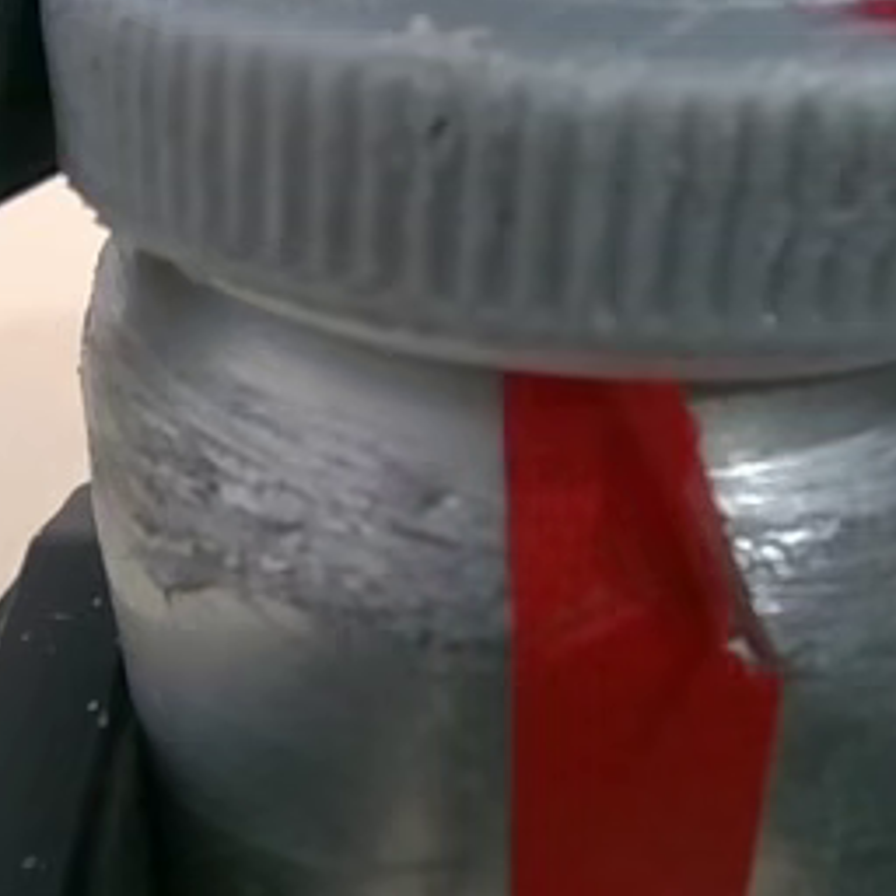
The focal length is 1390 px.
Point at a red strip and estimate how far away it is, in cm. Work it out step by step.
Location: (645, 687)
Edges: (517, 811), (762, 815)
Span in pixels = sqrt((762 - 517)^2 + (815 - 811)^2) = 245 px
Physical span: about 1.0 cm
Distance from the camera = focal length * physical span / span in pixels = 1390 * 1.0 / 245 = 5.7 cm
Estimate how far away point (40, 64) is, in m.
0.064
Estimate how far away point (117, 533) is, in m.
0.064
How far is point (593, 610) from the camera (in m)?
0.055
